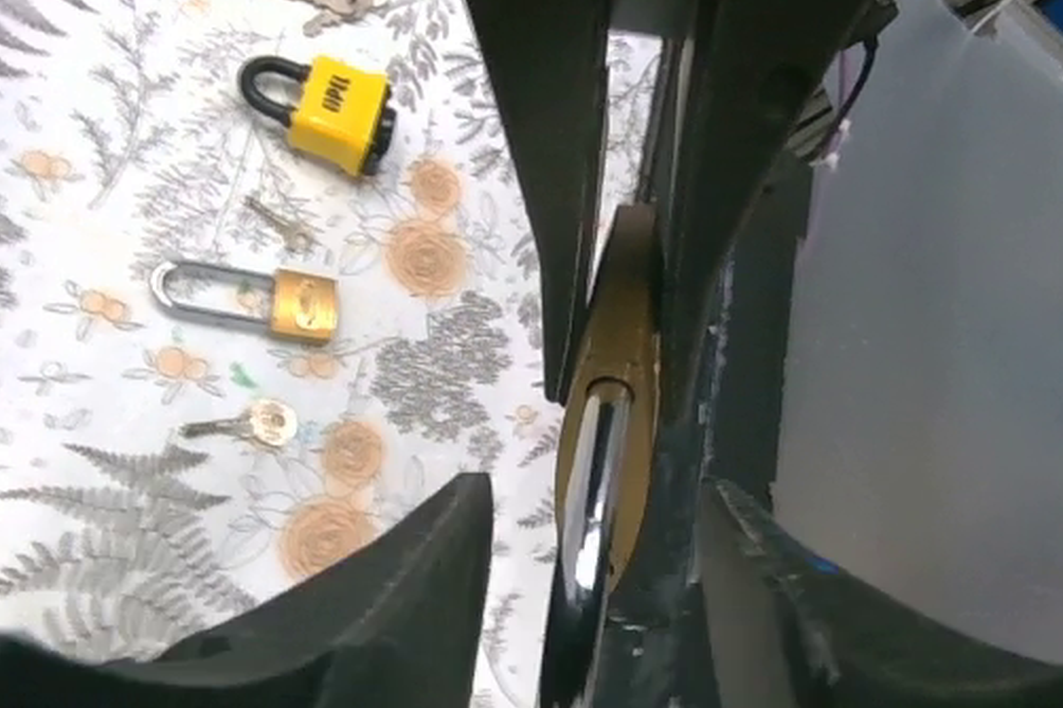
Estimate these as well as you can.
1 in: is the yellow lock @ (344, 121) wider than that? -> yes
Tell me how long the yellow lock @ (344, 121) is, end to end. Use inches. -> approx. 2.7 in
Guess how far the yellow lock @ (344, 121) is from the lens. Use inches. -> approx. 14.8 in
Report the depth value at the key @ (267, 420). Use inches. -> approx. 13.9 in
